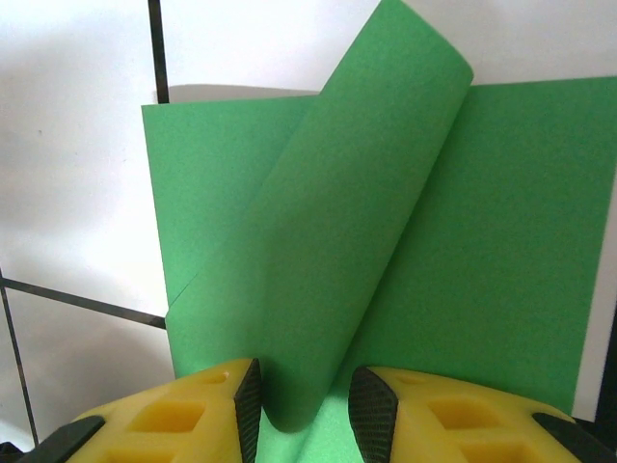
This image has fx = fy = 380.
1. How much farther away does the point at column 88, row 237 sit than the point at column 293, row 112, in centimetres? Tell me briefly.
Something like 3.7 centimetres.
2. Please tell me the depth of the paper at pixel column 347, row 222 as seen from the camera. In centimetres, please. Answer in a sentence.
I'd estimate 7.3 centimetres.
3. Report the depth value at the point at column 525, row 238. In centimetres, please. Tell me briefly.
About 6.3 centimetres.
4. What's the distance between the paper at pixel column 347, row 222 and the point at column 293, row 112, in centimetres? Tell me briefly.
Just about 2.4 centimetres.
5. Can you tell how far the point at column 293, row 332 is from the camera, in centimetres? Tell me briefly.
Maybe 8.4 centimetres.
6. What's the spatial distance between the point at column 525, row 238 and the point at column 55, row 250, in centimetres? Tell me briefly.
13.1 centimetres
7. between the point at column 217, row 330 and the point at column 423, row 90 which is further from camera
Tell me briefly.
The point at column 217, row 330, I'd say.
